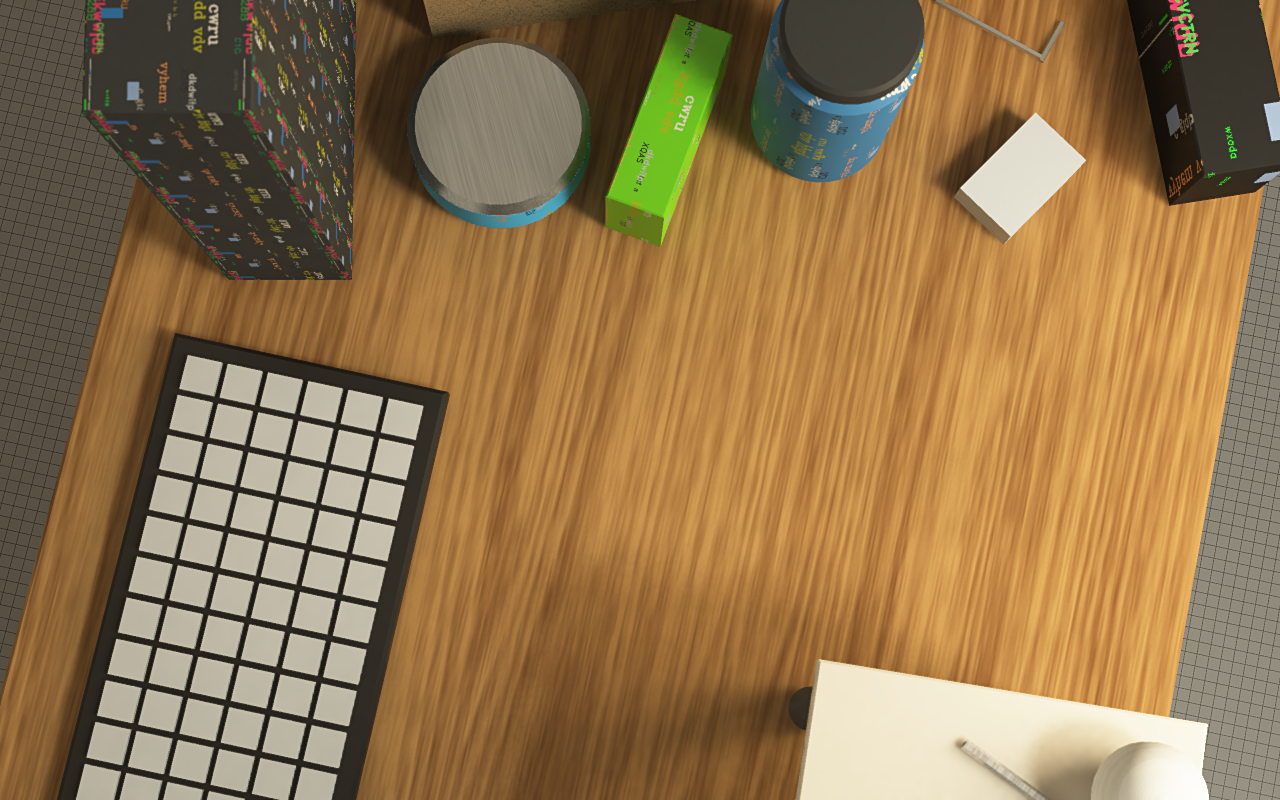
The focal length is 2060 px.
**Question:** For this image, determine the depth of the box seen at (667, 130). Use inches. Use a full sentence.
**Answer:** The box seen at (667, 130) has a depth from the camera of 36.3 inches.

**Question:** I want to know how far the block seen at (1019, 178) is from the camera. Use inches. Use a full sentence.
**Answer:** The block seen at (1019, 178) has a depth from the camera of 38.1 inches.

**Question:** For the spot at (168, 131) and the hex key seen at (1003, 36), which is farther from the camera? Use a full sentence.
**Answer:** Of the spot at (168, 131) and the hex key seen at (1003, 36), the one farther from the camera is the hex key seen at (1003, 36).

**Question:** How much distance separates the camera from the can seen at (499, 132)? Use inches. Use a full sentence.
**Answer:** The can seen at (499, 132) is at a depth of 37.3 inches.

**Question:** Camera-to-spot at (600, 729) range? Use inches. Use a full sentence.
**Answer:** In this image, the depth of the spot at (600, 729) is roughly 37.2 inches.

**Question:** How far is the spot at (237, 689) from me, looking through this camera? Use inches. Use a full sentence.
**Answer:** The spot at (237, 689) is at a depth of 36.5 inches.

